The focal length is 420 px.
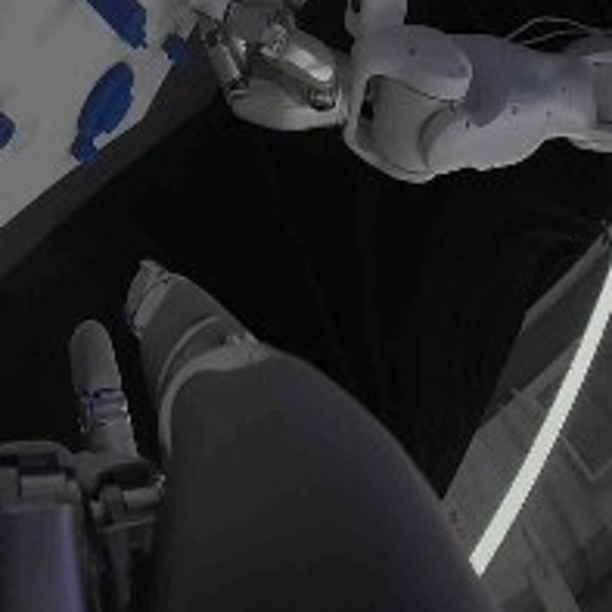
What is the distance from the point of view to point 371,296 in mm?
916

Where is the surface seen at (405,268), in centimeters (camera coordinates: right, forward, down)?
(22.3, 94.7, -6.9)

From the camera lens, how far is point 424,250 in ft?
3.183

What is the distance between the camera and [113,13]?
0.164 meters

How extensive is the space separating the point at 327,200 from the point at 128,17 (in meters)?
0.726

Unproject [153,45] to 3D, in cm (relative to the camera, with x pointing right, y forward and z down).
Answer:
(-12.6, 34.4, -19.5)

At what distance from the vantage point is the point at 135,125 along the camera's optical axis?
0.477m

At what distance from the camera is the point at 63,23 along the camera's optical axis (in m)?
0.173

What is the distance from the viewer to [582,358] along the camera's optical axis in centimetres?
158.7

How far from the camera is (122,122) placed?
416 mm

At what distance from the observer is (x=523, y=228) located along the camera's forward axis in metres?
1.190

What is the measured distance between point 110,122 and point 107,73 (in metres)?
0.038

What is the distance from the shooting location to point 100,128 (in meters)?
0.321

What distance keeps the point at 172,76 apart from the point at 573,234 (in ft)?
4.352

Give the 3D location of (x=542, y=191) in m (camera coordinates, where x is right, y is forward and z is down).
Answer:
(0.714, 1.191, -0.295)
